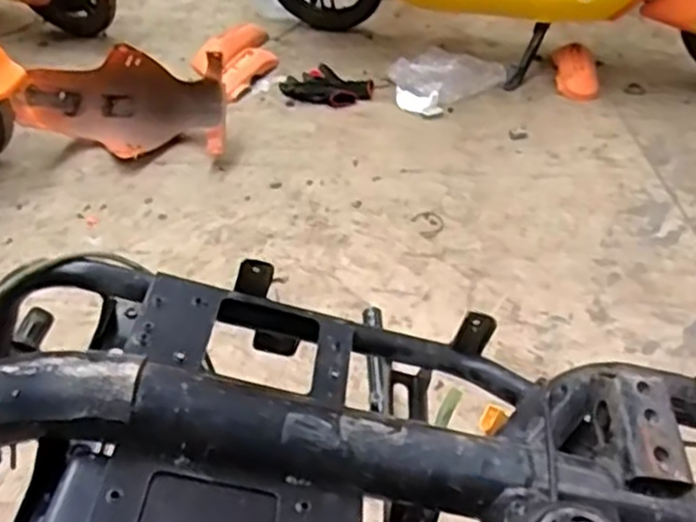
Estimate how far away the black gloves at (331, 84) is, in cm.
185.9
